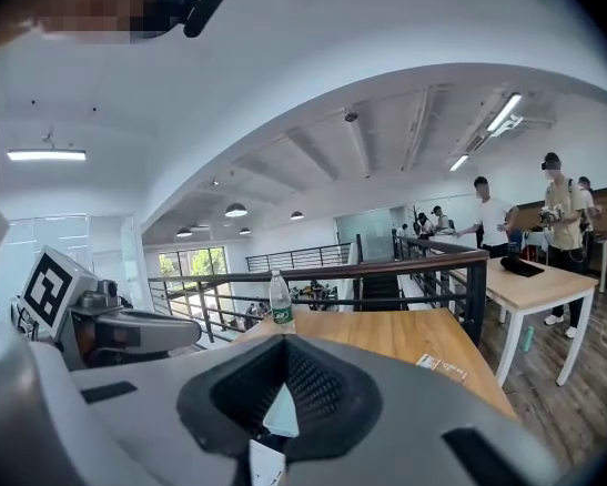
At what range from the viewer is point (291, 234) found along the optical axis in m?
6.743

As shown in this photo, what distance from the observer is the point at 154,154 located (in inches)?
86.91

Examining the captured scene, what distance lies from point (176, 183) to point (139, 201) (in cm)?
185.5

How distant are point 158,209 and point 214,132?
1681 mm

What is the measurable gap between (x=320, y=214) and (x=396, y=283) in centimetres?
355.5

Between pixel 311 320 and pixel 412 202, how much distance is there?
581.7cm

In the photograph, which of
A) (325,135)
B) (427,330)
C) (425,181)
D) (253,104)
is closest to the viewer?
(427,330)

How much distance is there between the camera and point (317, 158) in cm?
442.1

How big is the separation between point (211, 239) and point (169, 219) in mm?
1503

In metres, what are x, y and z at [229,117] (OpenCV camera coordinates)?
(-0.697, -1.234, 1.326)

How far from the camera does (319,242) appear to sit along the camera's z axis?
6.338m

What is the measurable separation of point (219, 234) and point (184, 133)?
411.5cm

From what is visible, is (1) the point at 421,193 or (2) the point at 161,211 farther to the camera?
(1) the point at 421,193

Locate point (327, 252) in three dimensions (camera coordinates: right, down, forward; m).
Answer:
(0.908, 0.350, 6.215)

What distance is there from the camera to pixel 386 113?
2836 mm

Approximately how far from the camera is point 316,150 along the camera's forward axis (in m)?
4.105

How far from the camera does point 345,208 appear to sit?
601.6 cm

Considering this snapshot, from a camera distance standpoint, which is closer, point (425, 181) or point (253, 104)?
point (253, 104)

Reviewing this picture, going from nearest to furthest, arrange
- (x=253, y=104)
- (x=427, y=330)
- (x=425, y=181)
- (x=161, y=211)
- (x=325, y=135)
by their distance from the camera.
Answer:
(x=427, y=330), (x=253, y=104), (x=161, y=211), (x=325, y=135), (x=425, y=181)

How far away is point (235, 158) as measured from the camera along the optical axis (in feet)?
4.890

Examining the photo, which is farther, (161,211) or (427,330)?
(161,211)

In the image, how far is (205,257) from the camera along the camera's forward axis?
5.128 m

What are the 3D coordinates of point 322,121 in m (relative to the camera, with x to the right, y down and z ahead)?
(0.422, -2.502, 3.059)
